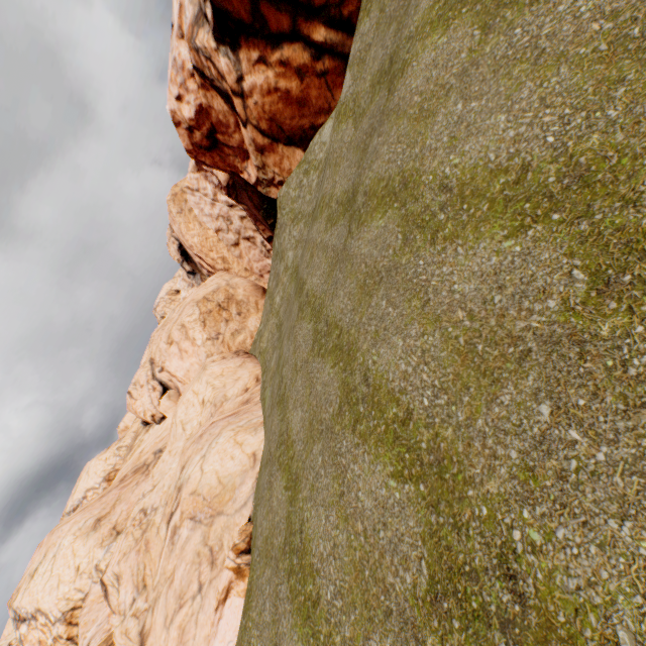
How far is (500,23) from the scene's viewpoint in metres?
4.47

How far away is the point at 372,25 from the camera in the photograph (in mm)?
10086

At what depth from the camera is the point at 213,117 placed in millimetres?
24234

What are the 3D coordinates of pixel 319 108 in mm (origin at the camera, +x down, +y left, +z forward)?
(-12783, 211, 19250)

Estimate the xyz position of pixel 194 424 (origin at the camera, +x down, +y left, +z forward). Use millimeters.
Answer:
(6271, 7956, 19969)

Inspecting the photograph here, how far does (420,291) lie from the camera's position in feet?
14.8

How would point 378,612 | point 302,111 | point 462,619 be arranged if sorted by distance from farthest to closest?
point 302,111 → point 378,612 → point 462,619

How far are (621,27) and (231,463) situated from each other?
14.4m

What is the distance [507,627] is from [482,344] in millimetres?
2268

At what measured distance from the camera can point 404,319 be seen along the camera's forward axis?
4645 millimetres

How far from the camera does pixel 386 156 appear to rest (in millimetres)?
6609

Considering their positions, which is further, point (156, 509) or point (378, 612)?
point (156, 509)

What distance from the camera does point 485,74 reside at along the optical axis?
4.50m

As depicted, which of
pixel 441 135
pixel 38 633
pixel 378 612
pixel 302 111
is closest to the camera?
pixel 378 612

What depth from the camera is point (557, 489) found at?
2.33 meters

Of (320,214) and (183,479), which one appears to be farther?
(183,479)

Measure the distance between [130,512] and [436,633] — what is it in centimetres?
2844

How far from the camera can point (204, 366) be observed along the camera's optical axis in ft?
76.3

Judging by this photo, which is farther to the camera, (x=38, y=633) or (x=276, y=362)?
(x=38, y=633)

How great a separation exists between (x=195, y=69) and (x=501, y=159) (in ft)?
82.9

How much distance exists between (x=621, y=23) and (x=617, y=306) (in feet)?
9.19

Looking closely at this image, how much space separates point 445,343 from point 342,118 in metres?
10.7

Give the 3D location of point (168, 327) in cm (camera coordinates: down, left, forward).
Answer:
(49, 1680, 3503)
